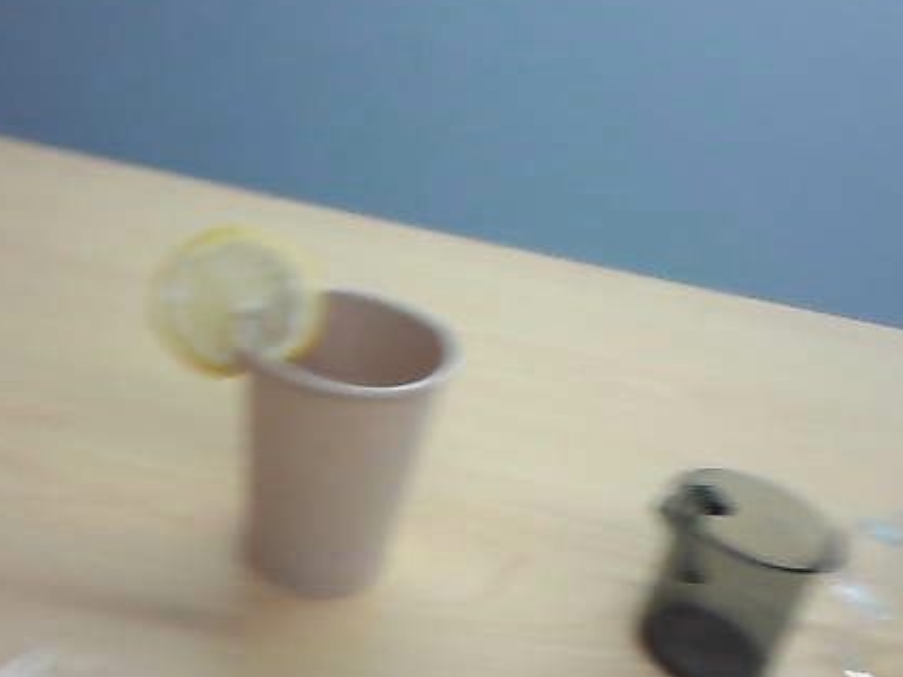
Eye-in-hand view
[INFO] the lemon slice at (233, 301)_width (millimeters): 52
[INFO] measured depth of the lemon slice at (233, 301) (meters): 0.315
